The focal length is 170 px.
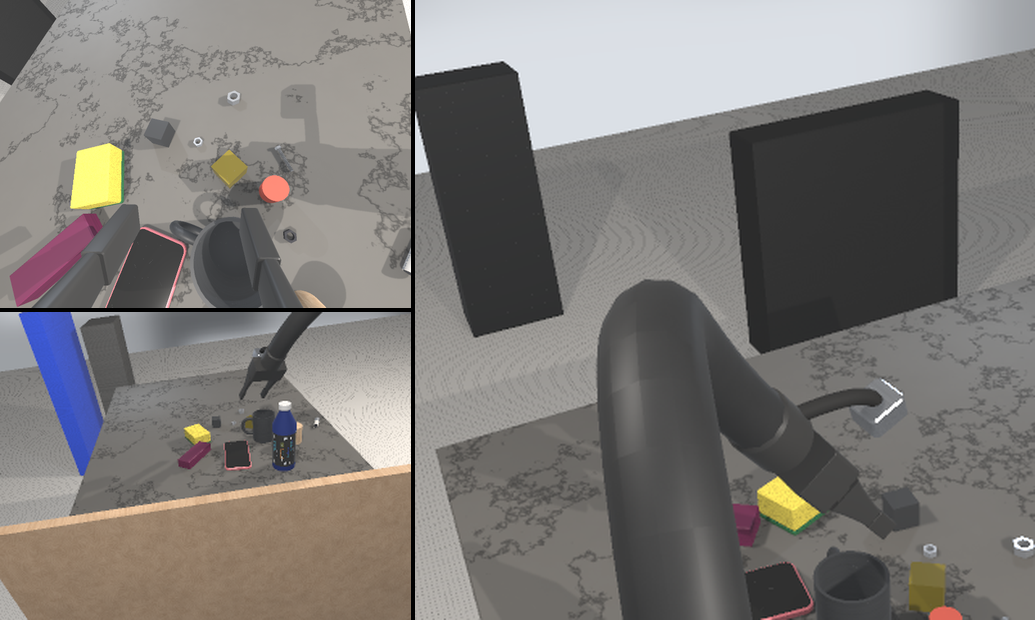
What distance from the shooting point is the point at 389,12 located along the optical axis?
0.288 m

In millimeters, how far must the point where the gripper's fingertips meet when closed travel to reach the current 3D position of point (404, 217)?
253

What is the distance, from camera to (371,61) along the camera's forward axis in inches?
10.34

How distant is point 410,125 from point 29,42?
6.797 ft

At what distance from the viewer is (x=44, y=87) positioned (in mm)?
380

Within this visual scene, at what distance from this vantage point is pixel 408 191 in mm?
198

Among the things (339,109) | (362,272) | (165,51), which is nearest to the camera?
(362,272)

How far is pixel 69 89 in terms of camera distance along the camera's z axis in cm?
36.3

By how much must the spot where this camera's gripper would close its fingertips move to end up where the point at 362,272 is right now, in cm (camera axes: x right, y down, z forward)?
(17.8, 8.8, 7.9)

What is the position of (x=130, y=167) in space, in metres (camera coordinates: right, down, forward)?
(-0.122, 0.021, 0.273)

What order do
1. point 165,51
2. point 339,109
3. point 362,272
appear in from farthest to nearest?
point 165,51
point 339,109
point 362,272

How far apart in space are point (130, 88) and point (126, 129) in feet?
0.303

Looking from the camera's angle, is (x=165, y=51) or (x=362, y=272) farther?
(x=165, y=51)

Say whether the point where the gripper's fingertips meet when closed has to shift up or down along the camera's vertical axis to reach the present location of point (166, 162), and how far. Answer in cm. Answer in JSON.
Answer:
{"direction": "up", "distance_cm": 2.6}

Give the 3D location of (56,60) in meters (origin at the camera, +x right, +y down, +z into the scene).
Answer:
(-0.360, -0.228, 0.408)

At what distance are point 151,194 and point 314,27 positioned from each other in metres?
0.406

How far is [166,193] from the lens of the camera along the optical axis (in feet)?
0.811

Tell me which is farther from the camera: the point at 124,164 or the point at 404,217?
the point at 124,164

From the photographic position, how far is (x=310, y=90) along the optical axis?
0.864 feet

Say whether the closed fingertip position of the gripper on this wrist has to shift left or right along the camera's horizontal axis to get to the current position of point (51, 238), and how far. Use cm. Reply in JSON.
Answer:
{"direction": "left", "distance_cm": 22.4}

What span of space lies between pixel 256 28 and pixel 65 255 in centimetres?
48.0

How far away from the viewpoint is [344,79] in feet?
0.853

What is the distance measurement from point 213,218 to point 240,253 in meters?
0.050

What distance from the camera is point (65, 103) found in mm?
351

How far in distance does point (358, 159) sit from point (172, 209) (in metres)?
0.255

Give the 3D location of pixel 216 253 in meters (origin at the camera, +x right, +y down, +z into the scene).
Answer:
(0.014, 0.122, 0.206)
